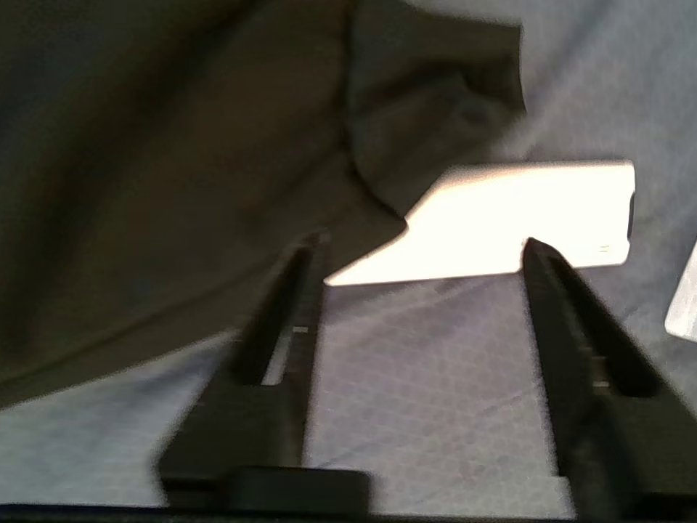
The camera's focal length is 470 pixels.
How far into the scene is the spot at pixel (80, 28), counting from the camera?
The depth is 7.4 in.
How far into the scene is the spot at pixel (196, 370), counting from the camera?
The depth is 8.4 in.
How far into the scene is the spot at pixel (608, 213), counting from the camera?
The depth is 9.0 in.
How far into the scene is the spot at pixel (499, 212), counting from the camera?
The depth is 8.7 in.
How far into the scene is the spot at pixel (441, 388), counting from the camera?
The depth is 8.9 in.
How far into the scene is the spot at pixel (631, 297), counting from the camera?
The depth is 9.5 in.
